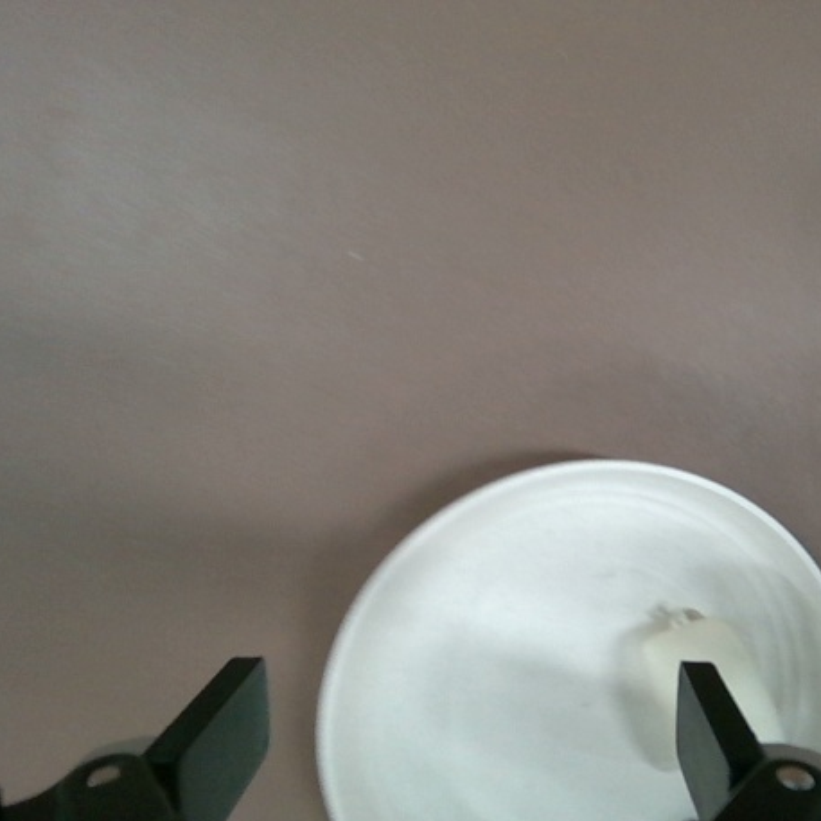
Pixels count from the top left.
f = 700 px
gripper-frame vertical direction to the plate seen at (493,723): down
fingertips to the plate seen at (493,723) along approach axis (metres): 0.099
